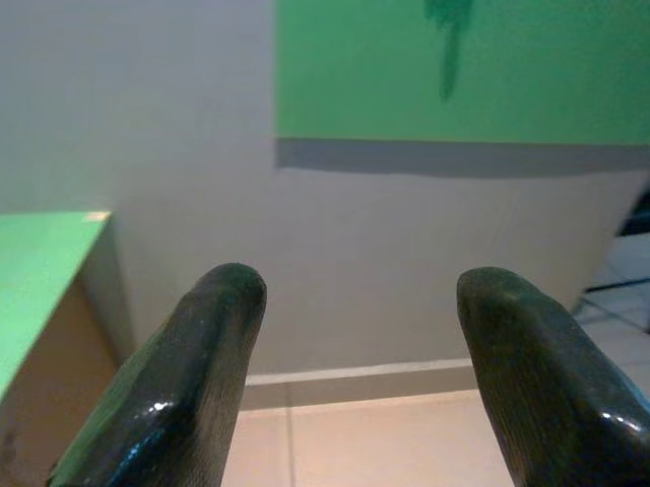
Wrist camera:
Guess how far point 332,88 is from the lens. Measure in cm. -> Approximately 51.5 cm.
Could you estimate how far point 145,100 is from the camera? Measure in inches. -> Around 20.2 in.
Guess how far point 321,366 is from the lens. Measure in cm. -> It's 89.8 cm away.
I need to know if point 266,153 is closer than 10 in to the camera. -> nope
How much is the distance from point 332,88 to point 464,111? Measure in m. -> Best guess: 0.181 m.
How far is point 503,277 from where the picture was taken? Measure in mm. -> It's roughly 89 mm from the lens.
